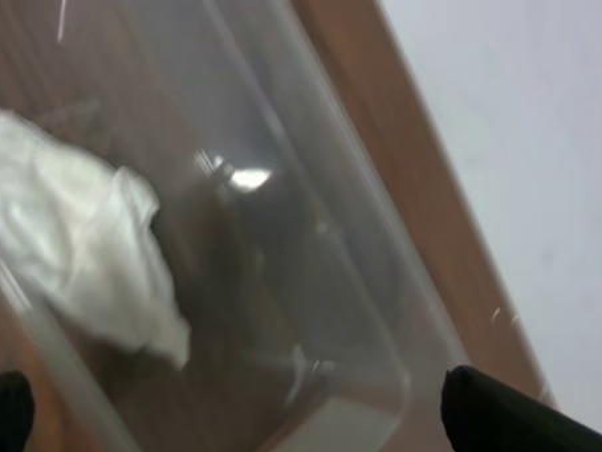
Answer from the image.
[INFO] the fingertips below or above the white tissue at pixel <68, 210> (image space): Below
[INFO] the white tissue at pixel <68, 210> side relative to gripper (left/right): Left
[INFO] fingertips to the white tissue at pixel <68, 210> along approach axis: 4.1 in
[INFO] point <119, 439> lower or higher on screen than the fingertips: Lower
